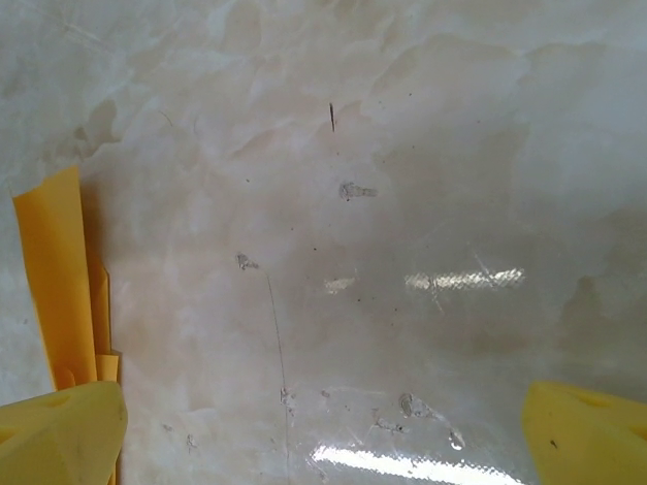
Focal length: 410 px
depth order the point at (x=557, y=278) vs the point at (x=415, y=213) - farther:
the point at (x=415, y=213)
lens-to-point at (x=587, y=83) distance:
11 cm
the point at (x=415, y=338) camera range:
12 cm
the point at (x=55, y=219) depth beyond the point at (x=497, y=309):
9 cm
the point at (x=544, y=420) distance from viewpoint:
8 cm
Distance (the point at (x=497, y=309), the point at (x=55, y=219)):
21 cm
